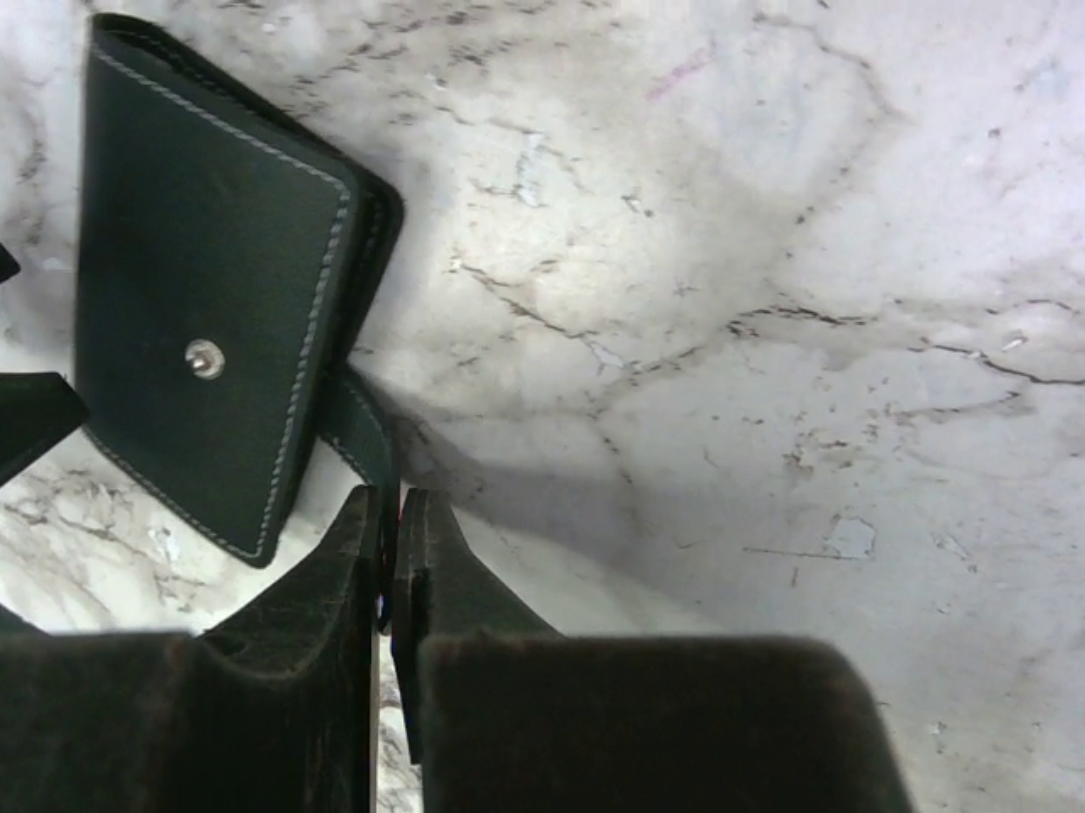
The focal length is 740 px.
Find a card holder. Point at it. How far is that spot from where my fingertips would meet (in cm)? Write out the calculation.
Where the fingertips would meet: at (400, 502), depth ≈ 14.9 cm
Card holder: at (236, 221), depth ≈ 14.0 cm
Ahead = object depth - fingertip depth = 14.0 - 14.9 = -0.9 cm
Right of the fingertips ≈ -3.1 cm
Down from the fingertips ≈ -5.5 cm
Total distance = √(ahead² + right² + down²) = √((-0.9)² + (-3.1)² + (-5.5)²) = 6.4 cm
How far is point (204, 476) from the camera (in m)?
0.178
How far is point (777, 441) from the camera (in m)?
0.118
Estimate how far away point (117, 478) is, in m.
0.234
